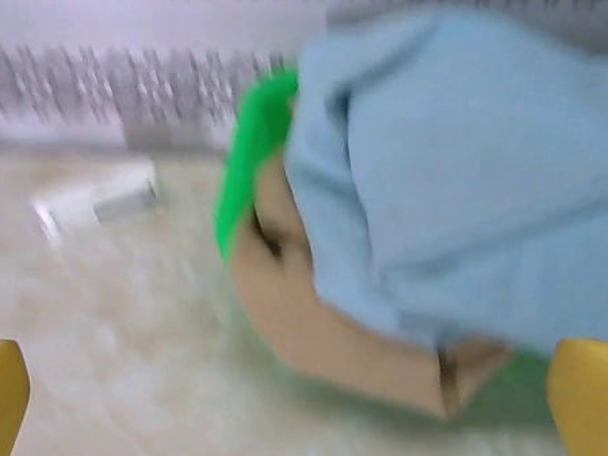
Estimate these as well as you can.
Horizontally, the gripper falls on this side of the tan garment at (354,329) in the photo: left
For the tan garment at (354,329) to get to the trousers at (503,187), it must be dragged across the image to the right.
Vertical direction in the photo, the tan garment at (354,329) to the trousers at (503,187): up.
